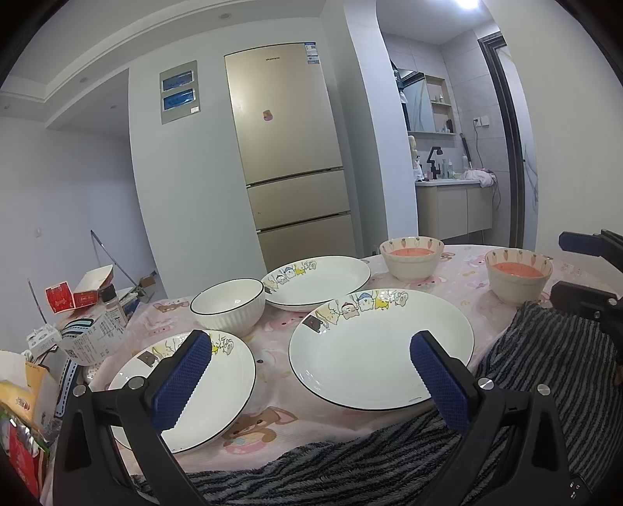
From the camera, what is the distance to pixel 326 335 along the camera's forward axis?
0.957ft

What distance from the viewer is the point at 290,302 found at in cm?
41.1

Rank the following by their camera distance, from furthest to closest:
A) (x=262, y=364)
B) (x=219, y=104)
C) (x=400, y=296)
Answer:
1. (x=219, y=104)
2. (x=400, y=296)
3. (x=262, y=364)

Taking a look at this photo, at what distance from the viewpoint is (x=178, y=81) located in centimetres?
123.0

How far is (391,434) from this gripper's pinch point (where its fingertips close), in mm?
104

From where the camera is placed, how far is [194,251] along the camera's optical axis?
66.98 inches

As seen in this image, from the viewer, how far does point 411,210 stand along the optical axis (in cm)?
142.4

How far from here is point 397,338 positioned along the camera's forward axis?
26.3 centimetres

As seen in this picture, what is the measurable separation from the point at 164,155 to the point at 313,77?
47.35 inches

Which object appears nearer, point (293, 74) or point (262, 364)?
point (262, 364)

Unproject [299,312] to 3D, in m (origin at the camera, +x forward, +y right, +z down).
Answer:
(0.375, -0.018, 0.079)

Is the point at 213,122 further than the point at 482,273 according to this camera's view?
Yes

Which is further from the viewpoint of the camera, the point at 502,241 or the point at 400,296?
the point at 502,241

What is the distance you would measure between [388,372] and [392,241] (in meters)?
0.302

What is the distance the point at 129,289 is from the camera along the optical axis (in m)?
0.473

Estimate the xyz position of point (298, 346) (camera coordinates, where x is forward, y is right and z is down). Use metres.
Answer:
(0.254, -0.014, 0.093)

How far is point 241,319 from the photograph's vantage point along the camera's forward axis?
301 millimetres

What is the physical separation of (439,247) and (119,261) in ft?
11.476

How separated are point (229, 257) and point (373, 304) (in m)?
1.614

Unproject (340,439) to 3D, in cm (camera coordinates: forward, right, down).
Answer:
(14.7, 2.2, 13.6)

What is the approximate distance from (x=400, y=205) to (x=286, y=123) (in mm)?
836

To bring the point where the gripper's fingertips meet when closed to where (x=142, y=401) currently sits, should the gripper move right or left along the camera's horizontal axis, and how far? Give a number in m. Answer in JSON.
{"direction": "left", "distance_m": 0.054}

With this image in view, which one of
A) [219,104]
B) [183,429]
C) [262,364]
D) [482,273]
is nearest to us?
[183,429]

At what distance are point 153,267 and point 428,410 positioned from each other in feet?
13.475

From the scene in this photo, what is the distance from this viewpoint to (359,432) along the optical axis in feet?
0.483

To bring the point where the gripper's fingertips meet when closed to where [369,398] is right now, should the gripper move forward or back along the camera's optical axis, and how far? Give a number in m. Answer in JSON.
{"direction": "forward", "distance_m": 0.057}

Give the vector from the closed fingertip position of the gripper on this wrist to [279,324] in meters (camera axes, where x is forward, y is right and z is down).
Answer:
(0.220, -0.047, 0.059)
